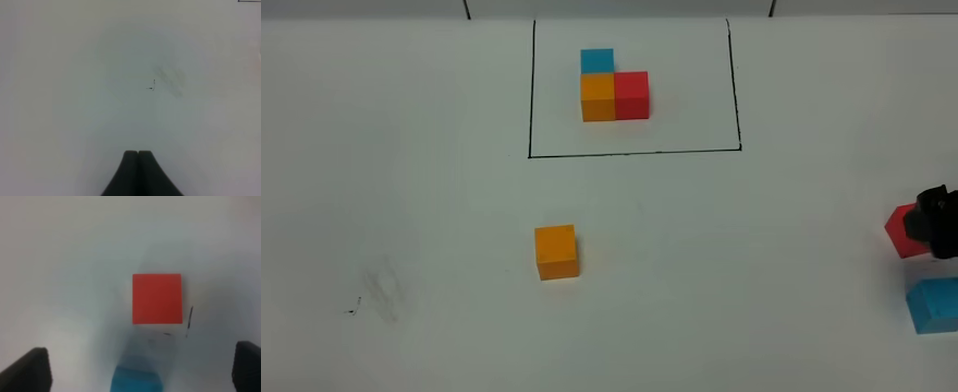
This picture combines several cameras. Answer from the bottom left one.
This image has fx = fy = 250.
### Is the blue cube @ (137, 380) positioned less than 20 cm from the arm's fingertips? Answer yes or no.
yes

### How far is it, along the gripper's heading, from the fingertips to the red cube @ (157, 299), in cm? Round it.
~8 cm

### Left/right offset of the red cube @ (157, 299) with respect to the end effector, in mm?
right 20 mm

